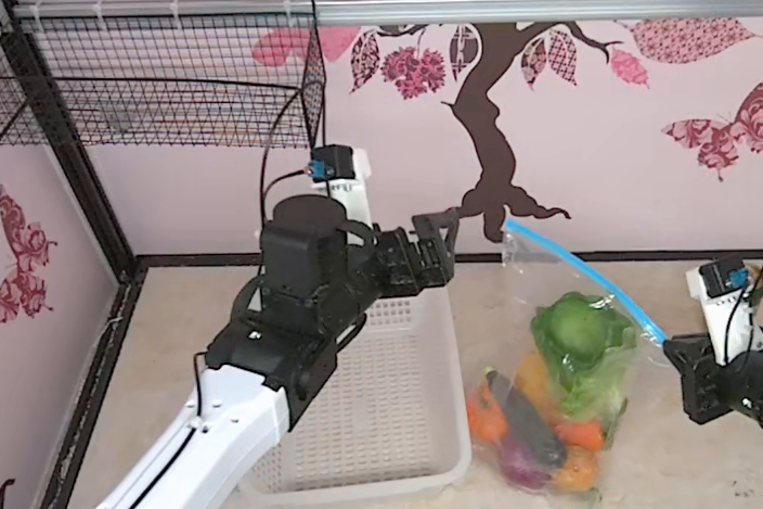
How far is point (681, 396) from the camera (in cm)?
72.9
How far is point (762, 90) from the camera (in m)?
1.077
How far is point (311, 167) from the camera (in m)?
0.672
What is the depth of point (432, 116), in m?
1.099
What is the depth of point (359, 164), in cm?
70.1
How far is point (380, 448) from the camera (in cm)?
102.1
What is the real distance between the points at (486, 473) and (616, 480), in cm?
16.6
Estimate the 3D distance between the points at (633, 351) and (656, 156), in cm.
42.7
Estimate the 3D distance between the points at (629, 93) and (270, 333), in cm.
68.2
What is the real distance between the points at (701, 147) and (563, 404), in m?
0.523
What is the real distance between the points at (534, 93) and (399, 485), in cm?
56.1
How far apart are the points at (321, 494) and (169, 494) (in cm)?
39.0
